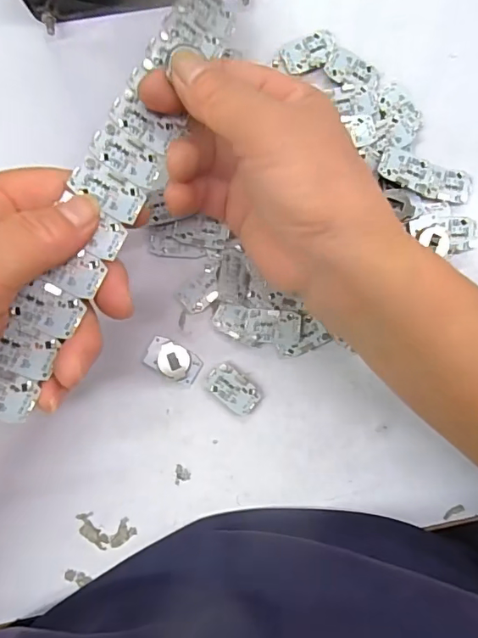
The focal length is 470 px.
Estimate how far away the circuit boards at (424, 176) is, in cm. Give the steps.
Edge pixels: (379, 161), (470, 195)
True span: about 5.3 cm
Span in pixels = sqrt((470 - 379)^2 + (195 - 161)^2) = 97 px
Distance from the camera = focal length * true span / span in pixels = 470 * 5.3 / 97 = 25.7 cm
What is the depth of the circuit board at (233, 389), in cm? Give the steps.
Edge pixels: (211, 370), (255, 408)
True span: about 3.2 cm
Span in pixels = sqrt((255 - 211)^2 + (408 - 370)^2) = 58 px
Distance from the camera = focal length * true span / span in pixels = 470 * 3.2 / 58 = 25.9 cm
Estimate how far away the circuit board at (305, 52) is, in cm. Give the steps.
Edge pixels: (275, 63), (334, 38)
True span: about 3.5 cm
Span in pixels = sqrt((334 - 275)^2 + (63 - 38)^2) = 64 px
Distance from the camera = focal length * true span / span in pixels = 470 * 3.5 / 64 = 25.7 cm
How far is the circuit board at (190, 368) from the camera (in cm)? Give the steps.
Edge pixels: (148, 346), (198, 375)
True span: about 3.2 cm
Span in pixels = sqrt((198 - 148)^2 + (375 - 346)^2) = 58 px
Distance from the camera = focal length * true span / span in pixels = 470 * 3.2 / 58 = 25.9 cm
